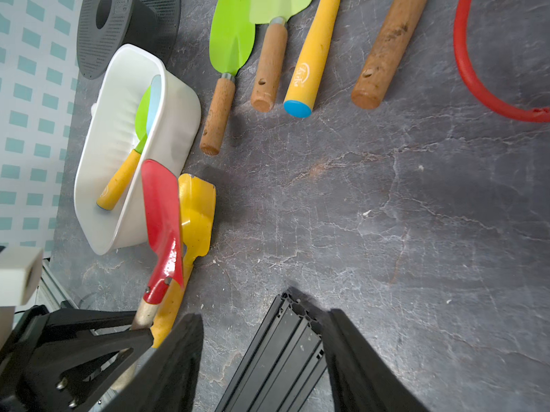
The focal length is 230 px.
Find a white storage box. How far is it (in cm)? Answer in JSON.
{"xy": [108, 149], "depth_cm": 36.6}
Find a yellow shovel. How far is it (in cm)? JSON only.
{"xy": [197, 193], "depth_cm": 25.4}
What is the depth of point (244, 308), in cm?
24.6
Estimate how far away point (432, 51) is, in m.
0.169
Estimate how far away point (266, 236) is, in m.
0.237
